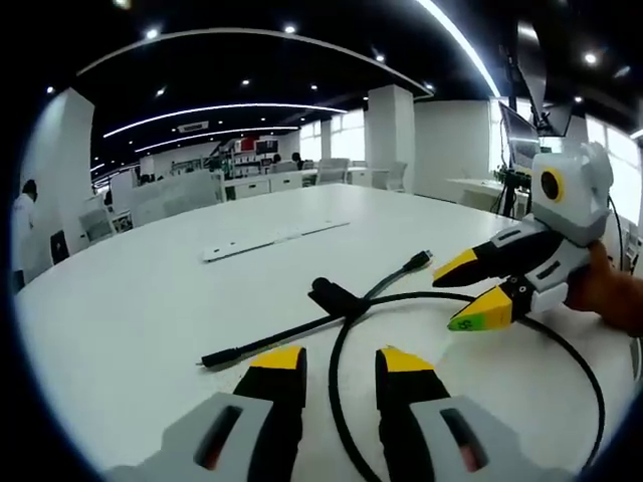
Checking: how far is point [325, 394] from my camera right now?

10.7 cm, roughly.

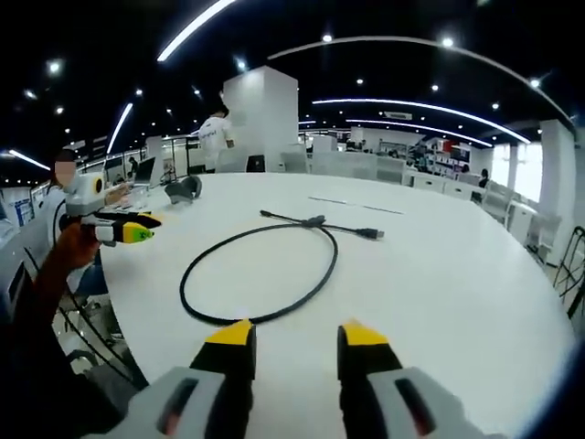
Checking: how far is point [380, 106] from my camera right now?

439.0 cm, roughly.

